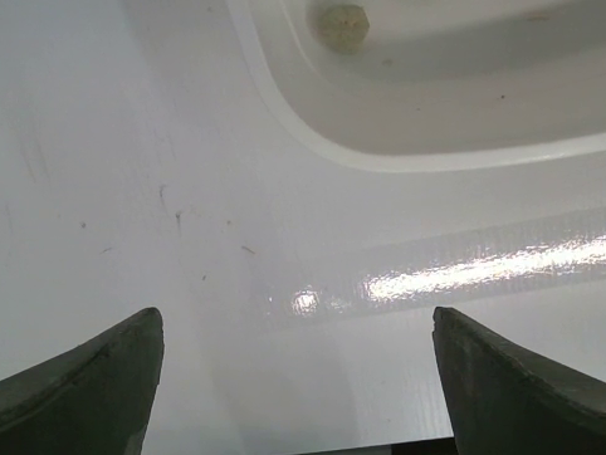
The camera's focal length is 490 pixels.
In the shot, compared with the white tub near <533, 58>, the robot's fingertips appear lower.
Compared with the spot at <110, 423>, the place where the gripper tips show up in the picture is higher.
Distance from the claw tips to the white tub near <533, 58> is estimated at 202 millimeters.
